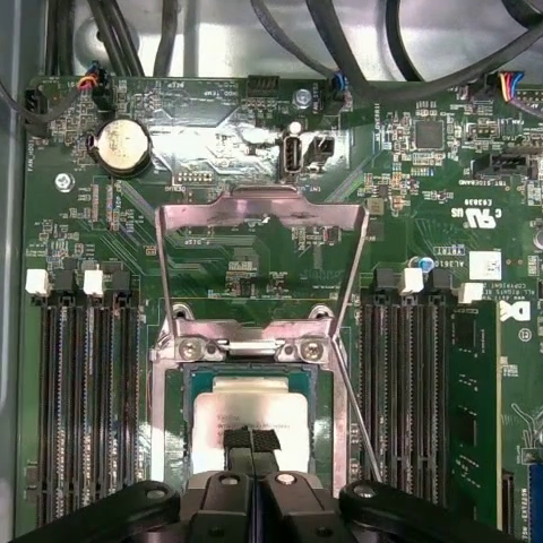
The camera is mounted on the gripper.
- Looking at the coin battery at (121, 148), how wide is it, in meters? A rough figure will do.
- 0.02m
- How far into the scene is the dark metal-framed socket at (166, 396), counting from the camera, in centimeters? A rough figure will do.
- 17cm
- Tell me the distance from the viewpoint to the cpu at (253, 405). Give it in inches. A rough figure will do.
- 7in
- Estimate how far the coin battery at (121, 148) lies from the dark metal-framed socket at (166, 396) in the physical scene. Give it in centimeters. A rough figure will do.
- 10cm
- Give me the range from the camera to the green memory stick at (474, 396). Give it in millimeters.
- 155mm
